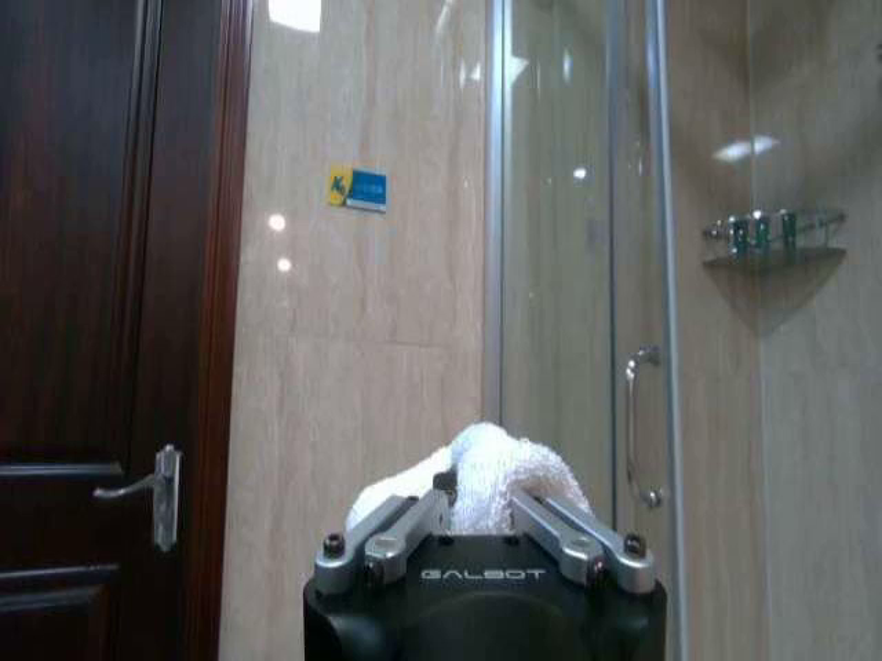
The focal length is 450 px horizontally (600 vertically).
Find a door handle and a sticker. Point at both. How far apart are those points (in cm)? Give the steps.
Door handle: pixel (163, 482), depth: about 85.2 cm
Sticker: pixel (356, 189), depth: about 92.3 cm
Offset in the image plane: about 56.3 cm
Depth offset = 92.3 - 85.2 = 7.1 cm
Distance = sqrt(offset in the image plane^2 + depth offset^2) = sqrt(56.3^2 + 7.1^2) = 56.7 cm
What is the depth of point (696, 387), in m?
1.163
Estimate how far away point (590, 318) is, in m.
0.682
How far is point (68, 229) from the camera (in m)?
0.847
